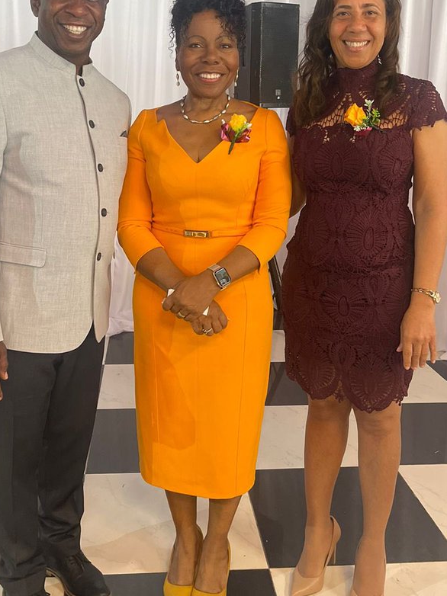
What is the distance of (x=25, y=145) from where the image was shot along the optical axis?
1529 mm

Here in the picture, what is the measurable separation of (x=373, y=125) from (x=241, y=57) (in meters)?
0.42

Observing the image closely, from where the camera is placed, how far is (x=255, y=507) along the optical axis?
2478 millimetres

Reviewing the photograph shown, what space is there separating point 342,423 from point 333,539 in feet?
1.36

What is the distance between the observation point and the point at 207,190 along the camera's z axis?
66.9 inches

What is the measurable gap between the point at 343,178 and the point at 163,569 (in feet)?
4.26

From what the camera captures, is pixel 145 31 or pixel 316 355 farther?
pixel 145 31

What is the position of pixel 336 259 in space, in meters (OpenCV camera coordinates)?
(0.29, -0.10, 1.76)

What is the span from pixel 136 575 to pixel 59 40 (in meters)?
1.55

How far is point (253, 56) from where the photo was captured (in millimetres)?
3392

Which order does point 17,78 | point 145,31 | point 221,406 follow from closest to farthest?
point 17,78 < point 221,406 < point 145,31

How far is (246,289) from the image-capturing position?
176 cm

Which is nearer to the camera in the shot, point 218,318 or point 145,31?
point 218,318

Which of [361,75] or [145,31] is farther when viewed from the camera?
[145,31]

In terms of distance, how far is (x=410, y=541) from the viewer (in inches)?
90.8

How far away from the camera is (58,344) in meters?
1.66

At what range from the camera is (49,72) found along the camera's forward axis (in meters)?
1.58

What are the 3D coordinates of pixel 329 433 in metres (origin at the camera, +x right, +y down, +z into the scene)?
(0.30, 0.38, 1.98)

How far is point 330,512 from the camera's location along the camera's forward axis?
242cm

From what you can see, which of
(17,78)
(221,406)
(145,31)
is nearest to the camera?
(17,78)

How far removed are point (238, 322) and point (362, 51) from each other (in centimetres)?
77

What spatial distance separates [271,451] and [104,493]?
0.71 metres

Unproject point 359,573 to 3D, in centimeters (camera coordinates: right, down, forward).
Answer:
(38, 76, 197)
